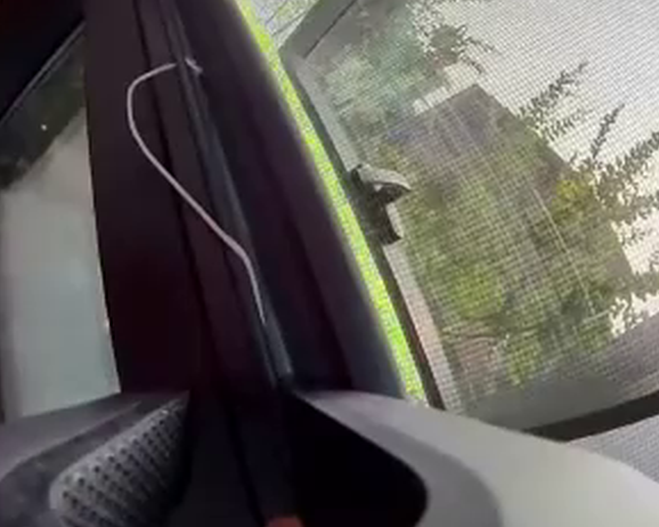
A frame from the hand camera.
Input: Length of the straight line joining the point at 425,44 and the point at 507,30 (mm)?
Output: About 112 millimeters
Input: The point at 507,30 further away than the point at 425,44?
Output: No
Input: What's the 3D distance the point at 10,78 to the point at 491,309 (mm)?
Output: About 784 millimeters
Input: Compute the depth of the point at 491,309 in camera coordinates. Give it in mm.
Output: About 429 millimeters
